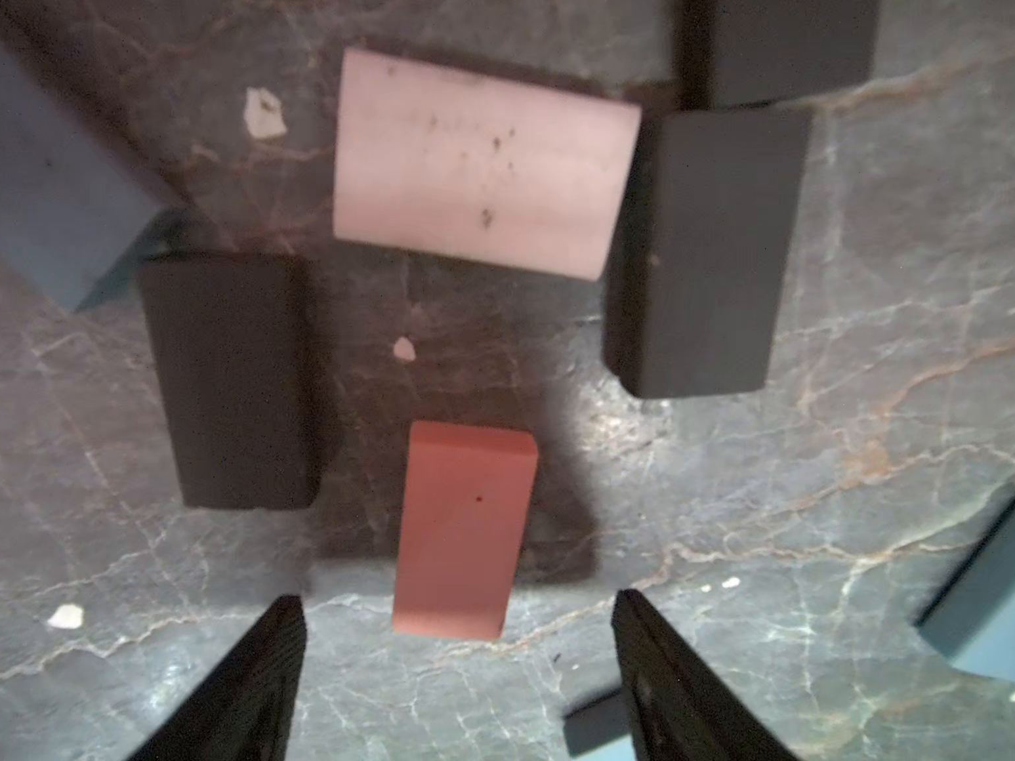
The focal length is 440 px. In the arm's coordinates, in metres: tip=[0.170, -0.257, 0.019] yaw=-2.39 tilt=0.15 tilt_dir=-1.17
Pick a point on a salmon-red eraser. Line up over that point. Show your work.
Salmon-red eraser: pixel (464, 529)
Going straight down, the gripper lands at: (458, 614)
Gap right in the image ≈ 0.001 m
Gap up in the image ≈ 0.021 m
Image right, in the arm's axes = (cos(yaw), sin(yaw)) = (cos(-2.39), sin(-2.39)) = (-0.731, -0.683)
Image up, in the arm's axes = (-sin(yaw), cos(yaw)) = (0.683, -0.731)
Move = gap right * image right + gap up * image up = 0.001 * (-0.731, -0.683) + 0.021 * (0.683, -0.731) = (0.014, -0.016) m
Target = tip + move = (0.170, -0.257) + (0.014, -0.016) = (0.184, -0.273) m
Length of the move = sqrt(0.014^2 + (-0.016)^2) = 0.021 m
Lined up before moving (within 0.02 m)? 0.021 >= 0.02, so no
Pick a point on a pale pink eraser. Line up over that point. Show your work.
Pale pink eraser: pixel (480, 165)
Going straight down, the gripper lands at: (458, 614)
Gap right in the image ≈ 0.004 m
Gap up in the image ≈ 0.083 m
Image right, in the arm's axes = (cos(yaw), sin(yaw)) = (cos(-2.39), sin(-2.39)) = (-0.731, -0.683)
Image up, in the arm's axes = (-sin(yaw), cos(yaw)) = (0.683, -0.731)
Move = gap right * image right + gap up * image up = 0.004 * (-0.731, -0.683) + 0.083 * (0.683, -0.731) = (0.054, -0.063) m
Target = tip + move = (0.170, -0.257) + (0.054, -0.063) = (0.224, -0.320) m
Length of the move = sqrt(0.054^2 + (-0.063)^2) = 0.083 m
Lined up before moving (within 0.02 m)? 0.083 >= 0.02, so no
